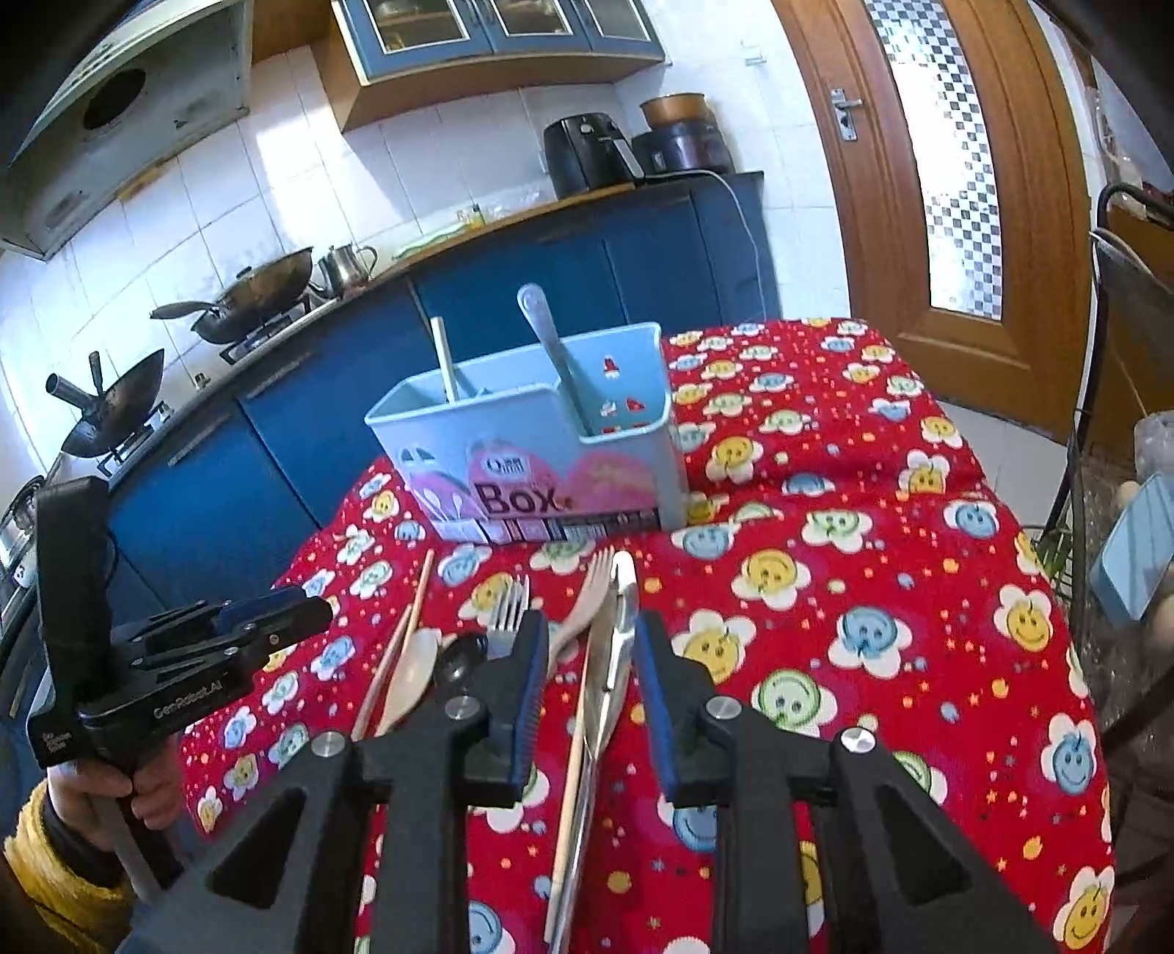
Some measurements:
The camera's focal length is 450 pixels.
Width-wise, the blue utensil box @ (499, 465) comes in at 13 centimetres.
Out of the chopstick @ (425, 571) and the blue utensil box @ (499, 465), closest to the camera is the blue utensil box.
